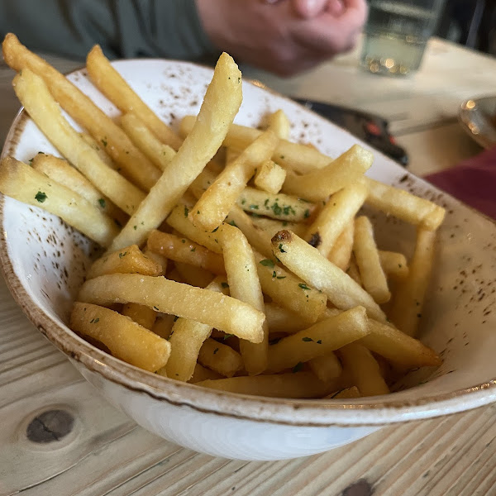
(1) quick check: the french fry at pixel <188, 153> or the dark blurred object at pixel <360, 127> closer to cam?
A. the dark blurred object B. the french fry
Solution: B
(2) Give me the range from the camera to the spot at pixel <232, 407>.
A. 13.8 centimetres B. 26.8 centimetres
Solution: B
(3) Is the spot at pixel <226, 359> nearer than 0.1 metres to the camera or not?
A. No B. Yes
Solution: A
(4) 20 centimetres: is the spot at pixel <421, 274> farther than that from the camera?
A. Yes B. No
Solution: A
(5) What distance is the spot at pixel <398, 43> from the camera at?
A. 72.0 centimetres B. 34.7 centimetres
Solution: A
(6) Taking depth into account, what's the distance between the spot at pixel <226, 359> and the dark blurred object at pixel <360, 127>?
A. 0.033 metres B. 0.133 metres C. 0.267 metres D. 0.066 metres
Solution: C
